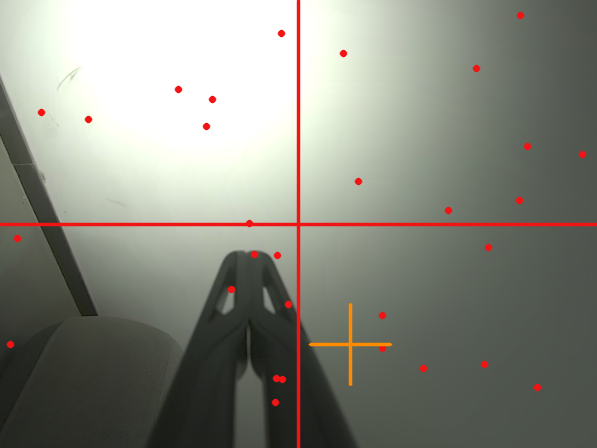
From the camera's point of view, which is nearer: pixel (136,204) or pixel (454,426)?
pixel (136,204)

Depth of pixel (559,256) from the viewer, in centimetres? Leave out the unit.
99.3

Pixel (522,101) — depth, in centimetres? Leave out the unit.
78.8

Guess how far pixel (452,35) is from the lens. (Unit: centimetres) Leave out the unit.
71.6

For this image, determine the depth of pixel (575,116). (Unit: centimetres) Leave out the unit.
80.9

